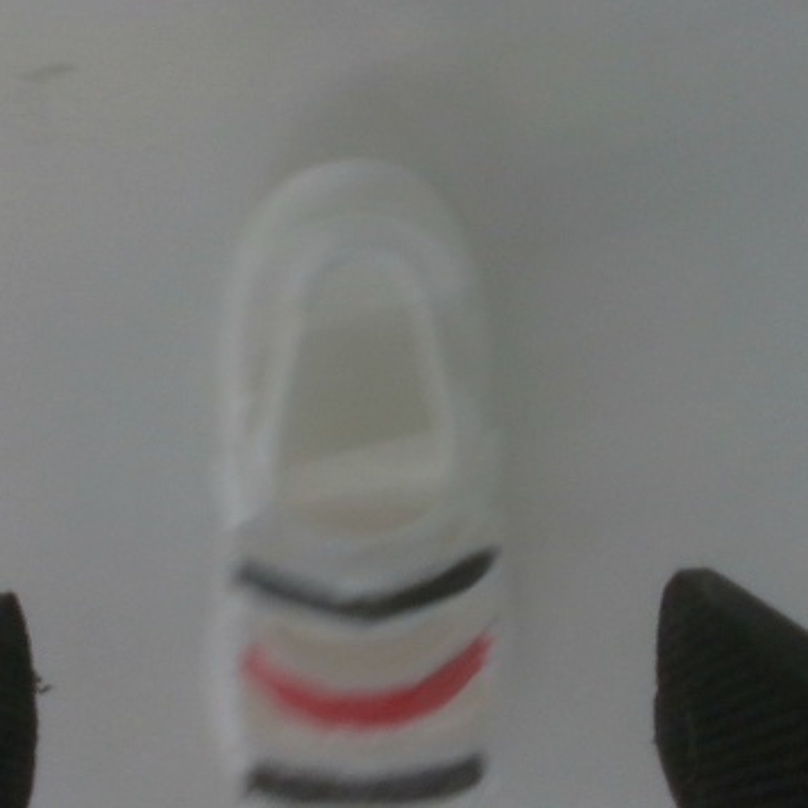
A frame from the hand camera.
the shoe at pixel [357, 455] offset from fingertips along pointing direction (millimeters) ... 79
